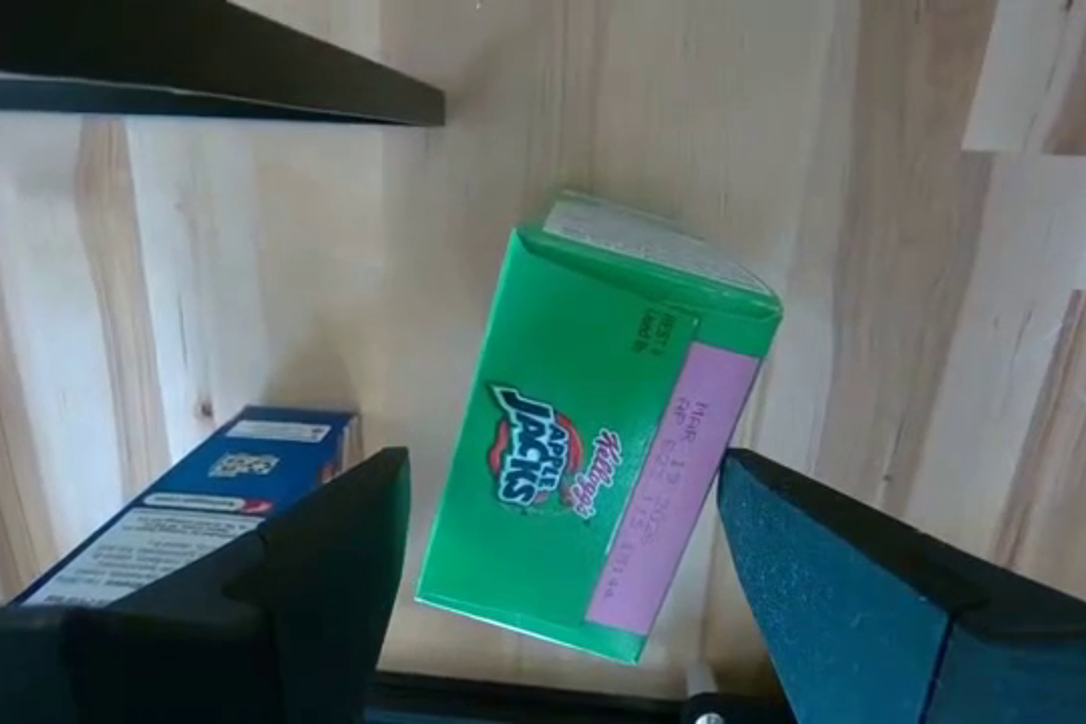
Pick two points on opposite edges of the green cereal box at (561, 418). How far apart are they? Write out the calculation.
Actual span ~ 4.2 cm
Edges: (471, 391), (712, 463)
Span in the image = sqrt((712 - 471)**2 + (463 - 391)**2) = 252 px
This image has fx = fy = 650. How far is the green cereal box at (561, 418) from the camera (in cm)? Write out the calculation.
Depth = focal length * actual span / span in the image = 650 * 4.2 / 252 = 10.8 cm
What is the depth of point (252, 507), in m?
0.177
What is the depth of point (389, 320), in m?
0.231
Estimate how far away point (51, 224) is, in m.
0.232
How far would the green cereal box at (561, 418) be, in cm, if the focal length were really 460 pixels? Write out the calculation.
Depth = focal length * actual span / span in the image = 460 * 4.2 / 252 = 7.7 cm
